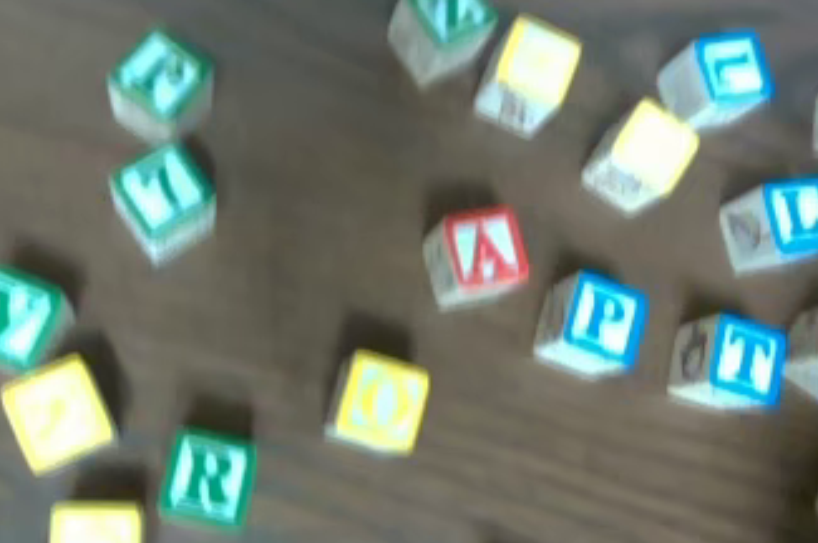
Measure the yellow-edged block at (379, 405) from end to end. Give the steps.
Actual span ≈ 3.2 cm
Endpoints: (368, 445), (392, 361)
Span in pixels = sqrt((392 - 368)^2 + (445 - 361)^2) = 87 px
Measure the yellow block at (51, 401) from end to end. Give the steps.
Actual span ≈ 3.3 cm
Endpoints: (36, 369), (77, 456)
Span in pixels = sqrt((77 - 36)^2 + (456 - 369)^2) = 96 px
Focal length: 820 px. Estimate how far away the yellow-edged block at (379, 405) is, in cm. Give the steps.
Distance from the camera = focal length * actual span / span in pixels = 820 * 3.2 / 87 = 30.2 cm
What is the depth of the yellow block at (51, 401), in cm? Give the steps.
Distance from the camera = focal length * actual span / span in pixels = 820 * 3.3 / 96 = 28.2 cm
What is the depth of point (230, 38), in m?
0.350
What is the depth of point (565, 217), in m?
0.356
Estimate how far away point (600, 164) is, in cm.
34.4
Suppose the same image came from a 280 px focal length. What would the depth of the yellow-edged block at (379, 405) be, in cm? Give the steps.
Distance from the camera = focal length * actual span / span in pixels = 280 * 3.2 / 87 = 10.3 cm
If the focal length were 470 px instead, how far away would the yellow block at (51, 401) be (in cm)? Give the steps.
Distance from the camera = focal length * actual span / span in pixels = 470 * 3.3 / 96 = 16.2 cm
